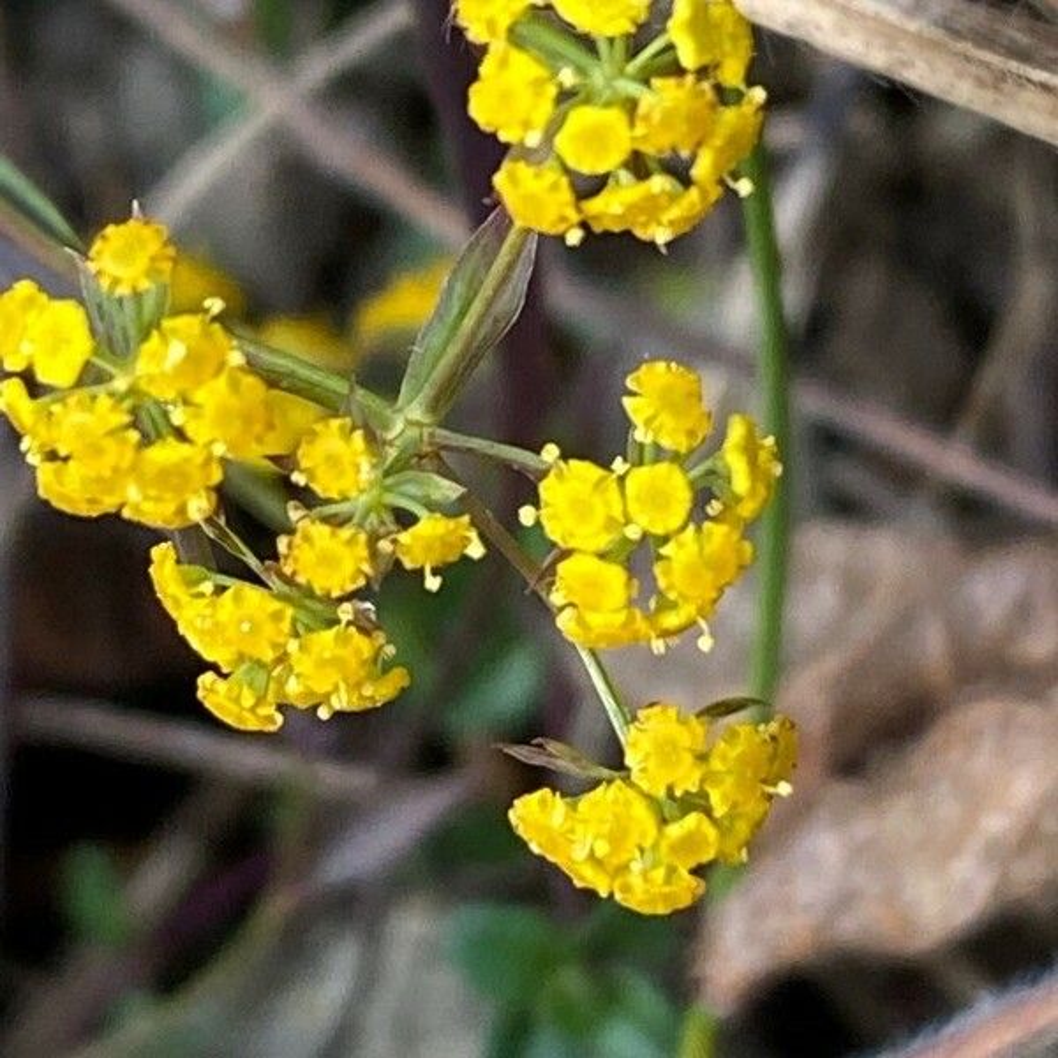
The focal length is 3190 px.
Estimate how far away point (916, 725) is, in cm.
13.9
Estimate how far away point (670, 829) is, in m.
0.096
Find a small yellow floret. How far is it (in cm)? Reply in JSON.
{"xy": [750, 466], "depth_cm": 9.6}
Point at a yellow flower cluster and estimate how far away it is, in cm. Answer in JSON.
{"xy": [653, 519], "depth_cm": 9.4}
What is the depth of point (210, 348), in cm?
9.2
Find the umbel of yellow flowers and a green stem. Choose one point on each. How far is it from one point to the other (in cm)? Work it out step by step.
Umbel of yellow flowers: pixel (665, 810), depth ≈ 9.6 cm
Green stem: pixel (774, 418), depth ≈ 11.1 cm
Offset across the image ≈ 1.3 cm
Depth offset = 11.1 - 9.6 = 1.5 cm
Straight-line distance = √(offset across the image² + depth offset²) = √(1.3² + 1.5²) = 2.0 cm
